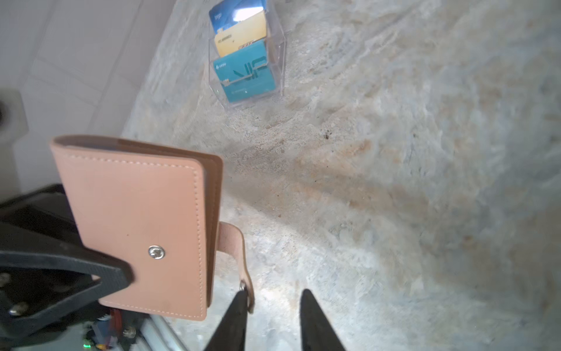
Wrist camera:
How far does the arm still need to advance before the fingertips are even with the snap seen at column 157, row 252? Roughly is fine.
In the pointing direction, the distance still to close between the jaws and the snap seen at column 157, row 252 is 2 cm.
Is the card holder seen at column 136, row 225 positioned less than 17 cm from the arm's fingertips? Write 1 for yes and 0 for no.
1
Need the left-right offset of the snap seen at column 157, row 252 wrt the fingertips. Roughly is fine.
Compared with the fingertips, the snap seen at column 157, row 252 sits off to the side by 6 cm left.
